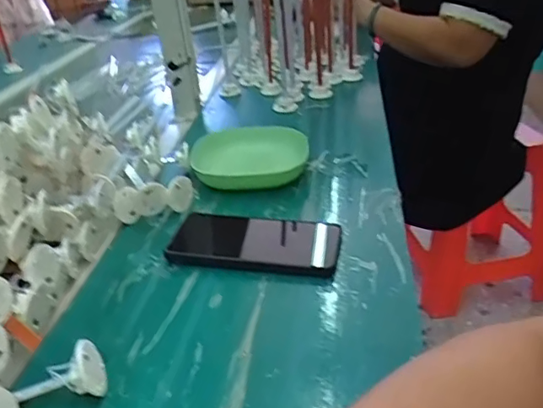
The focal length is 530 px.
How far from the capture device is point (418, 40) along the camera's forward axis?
1.169m

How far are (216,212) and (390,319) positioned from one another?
0.229 meters

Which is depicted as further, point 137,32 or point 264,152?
point 137,32

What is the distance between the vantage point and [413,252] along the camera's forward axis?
1.513 meters

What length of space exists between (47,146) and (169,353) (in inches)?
8.60

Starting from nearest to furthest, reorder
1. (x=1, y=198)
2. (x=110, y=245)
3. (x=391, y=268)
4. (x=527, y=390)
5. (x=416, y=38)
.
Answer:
(x=527, y=390), (x=1, y=198), (x=391, y=268), (x=110, y=245), (x=416, y=38)

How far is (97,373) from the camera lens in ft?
1.226

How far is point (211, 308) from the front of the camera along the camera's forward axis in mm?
450

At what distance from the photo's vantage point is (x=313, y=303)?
0.448 metres

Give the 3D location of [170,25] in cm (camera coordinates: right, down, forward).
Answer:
(-15.9, -28.1, 83.6)

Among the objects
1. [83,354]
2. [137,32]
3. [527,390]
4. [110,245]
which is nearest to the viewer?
[527,390]

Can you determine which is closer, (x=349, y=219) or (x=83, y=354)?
(x=83, y=354)

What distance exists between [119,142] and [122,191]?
116mm

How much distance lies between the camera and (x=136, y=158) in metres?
0.660

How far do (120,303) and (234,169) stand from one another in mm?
282

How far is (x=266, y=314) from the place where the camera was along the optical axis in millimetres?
436

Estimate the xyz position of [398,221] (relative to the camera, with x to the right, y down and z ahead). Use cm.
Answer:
(13.4, 1.8, 56.2)

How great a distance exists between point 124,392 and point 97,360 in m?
0.030

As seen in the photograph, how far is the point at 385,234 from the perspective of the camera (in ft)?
1.763

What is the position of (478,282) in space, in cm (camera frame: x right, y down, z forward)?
(59.7, 22.7, 152.9)

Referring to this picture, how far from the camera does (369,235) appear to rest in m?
0.537

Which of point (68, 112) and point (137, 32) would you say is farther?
point (137, 32)

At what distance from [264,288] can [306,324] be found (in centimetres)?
5.9
